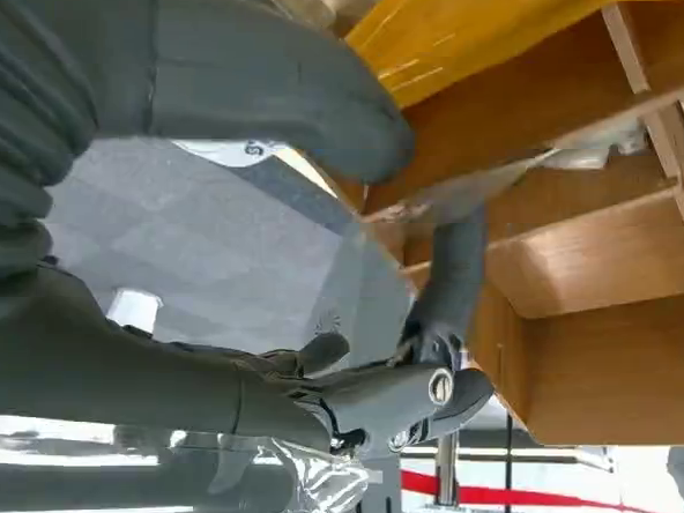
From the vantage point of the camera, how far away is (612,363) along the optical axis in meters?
0.206

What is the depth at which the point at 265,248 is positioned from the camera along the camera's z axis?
2.055 meters

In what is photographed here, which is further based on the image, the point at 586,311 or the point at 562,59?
the point at 586,311

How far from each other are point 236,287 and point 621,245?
7.713 ft

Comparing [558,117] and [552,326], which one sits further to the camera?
[552,326]

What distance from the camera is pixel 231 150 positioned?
24.6 cm

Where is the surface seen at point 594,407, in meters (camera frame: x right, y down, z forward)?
(0.108, 0.065, 0.203)

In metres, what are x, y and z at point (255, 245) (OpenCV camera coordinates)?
(-0.338, -0.043, 2.039)

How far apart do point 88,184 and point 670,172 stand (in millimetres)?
1958

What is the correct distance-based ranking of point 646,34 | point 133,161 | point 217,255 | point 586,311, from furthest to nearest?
point 217,255, point 133,161, point 586,311, point 646,34

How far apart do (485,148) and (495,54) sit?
0.090ft

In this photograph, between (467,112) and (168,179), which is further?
(168,179)

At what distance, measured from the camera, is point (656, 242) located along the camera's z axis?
7.28 inches

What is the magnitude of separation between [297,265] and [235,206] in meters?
0.457

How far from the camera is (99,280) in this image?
2.625 m

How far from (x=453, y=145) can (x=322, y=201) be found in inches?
60.03

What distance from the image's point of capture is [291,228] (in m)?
1.867

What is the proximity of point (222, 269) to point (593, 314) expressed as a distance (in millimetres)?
2166

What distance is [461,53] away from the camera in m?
0.135

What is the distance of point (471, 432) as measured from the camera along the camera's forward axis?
459.6 cm

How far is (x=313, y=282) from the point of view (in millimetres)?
2287

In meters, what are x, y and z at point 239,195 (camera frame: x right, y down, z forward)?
(-0.338, -0.203, 1.720)

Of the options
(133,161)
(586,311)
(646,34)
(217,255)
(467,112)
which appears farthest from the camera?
(217,255)
